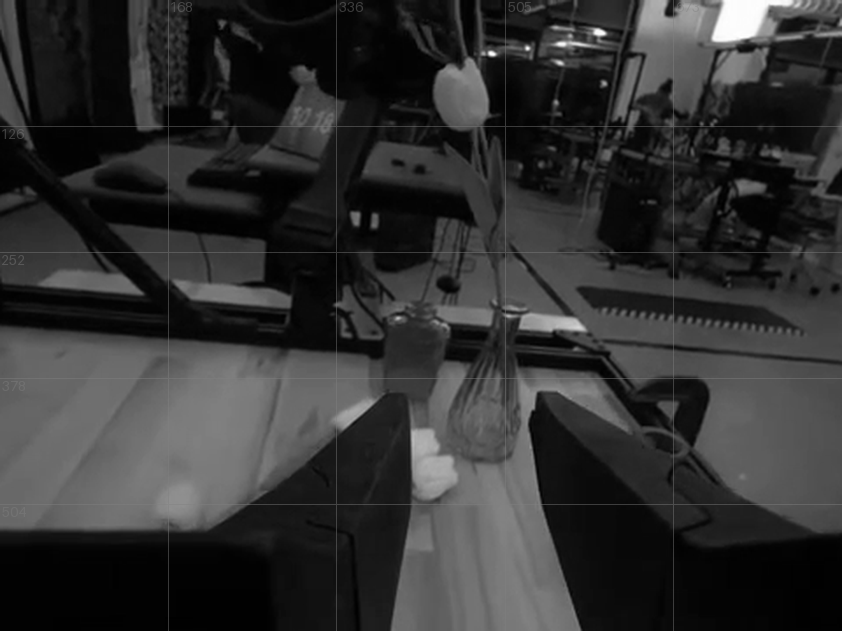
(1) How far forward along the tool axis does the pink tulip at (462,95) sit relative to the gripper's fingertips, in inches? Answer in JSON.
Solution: {"estimate_in": 13}
